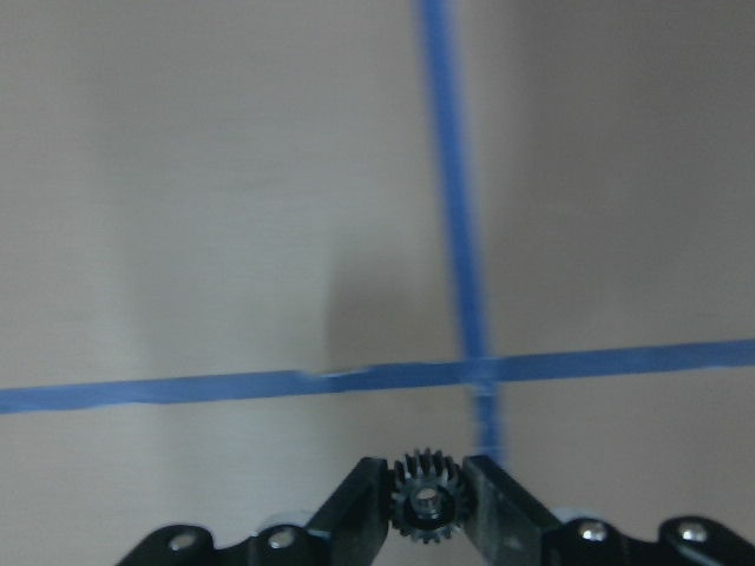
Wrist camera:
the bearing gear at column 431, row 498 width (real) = 1.9 cm
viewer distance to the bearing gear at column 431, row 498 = 13.4 cm
